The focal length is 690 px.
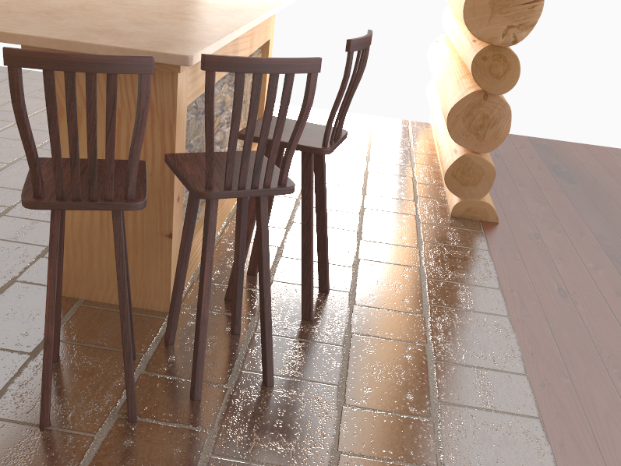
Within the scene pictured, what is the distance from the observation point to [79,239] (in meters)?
3.12

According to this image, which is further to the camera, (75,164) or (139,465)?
(139,465)

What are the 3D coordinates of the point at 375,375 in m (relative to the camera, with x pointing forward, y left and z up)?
(2.94, -0.28, -0.61)

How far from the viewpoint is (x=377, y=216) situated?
4622 millimetres

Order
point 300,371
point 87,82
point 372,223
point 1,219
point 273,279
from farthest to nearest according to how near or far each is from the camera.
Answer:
point 372,223 → point 1,219 → point 273,279 → point 300,371 → point 87,82

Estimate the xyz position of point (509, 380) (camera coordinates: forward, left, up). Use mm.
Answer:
(3024, -867, -642)

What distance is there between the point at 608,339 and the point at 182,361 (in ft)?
6.86

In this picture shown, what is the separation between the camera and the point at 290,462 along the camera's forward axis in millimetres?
2411

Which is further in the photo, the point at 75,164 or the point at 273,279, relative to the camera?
the point at 273,279

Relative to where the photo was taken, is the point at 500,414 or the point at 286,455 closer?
the point at 286,455

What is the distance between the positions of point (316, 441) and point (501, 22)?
9.31 feet

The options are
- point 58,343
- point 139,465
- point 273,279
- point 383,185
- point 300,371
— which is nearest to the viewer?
point 139,465

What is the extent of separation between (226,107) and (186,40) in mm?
1327

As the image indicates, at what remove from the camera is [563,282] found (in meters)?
4.00

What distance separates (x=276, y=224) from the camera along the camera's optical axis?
4304mm

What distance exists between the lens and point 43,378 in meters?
2.37

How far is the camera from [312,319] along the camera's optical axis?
3.30 meters

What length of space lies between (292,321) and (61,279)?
1.12m

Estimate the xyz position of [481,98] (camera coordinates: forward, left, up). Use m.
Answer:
(4.44, -1.09, 0.86)

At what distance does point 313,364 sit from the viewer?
297 centimetres

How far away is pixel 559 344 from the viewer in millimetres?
3358

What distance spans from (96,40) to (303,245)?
1.27 m

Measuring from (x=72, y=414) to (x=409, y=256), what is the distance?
7.24 ft
